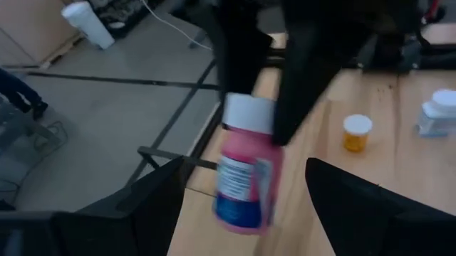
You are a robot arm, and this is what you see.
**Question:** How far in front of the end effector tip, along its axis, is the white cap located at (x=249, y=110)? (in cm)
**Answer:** About 1.7 centimeters

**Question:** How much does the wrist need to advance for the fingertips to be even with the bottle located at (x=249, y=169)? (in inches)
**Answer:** About 0.4 inches

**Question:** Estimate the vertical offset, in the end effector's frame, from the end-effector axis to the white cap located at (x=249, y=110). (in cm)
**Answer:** 2.5 centimeters up

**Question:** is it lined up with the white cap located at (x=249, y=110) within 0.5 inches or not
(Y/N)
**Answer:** N

